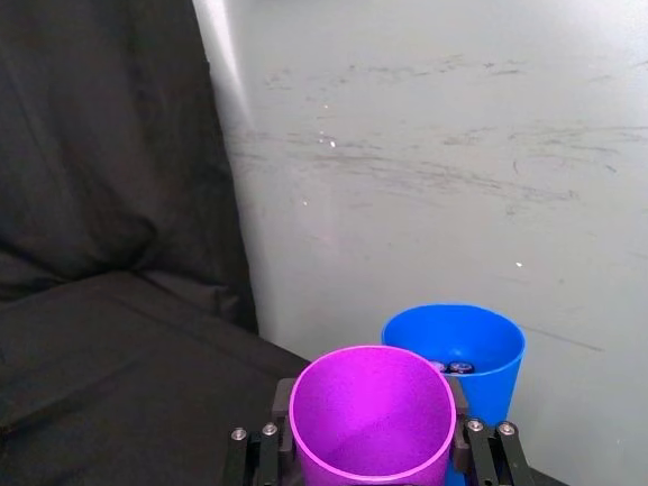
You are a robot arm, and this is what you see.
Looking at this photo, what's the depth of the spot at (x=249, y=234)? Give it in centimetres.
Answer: It's 99.3 cm away.
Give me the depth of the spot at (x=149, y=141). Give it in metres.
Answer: Roughly 0.698 m from the viewpoint.
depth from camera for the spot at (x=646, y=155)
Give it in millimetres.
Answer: Roughly 430 mm from the viewpoint.
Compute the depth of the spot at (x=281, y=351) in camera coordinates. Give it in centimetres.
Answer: The spot at (x=281, y=351) sits about 51.0 cm away.
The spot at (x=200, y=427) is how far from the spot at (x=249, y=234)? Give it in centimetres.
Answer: They're about 61.8 cm apart.
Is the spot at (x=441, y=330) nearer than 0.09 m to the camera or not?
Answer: no
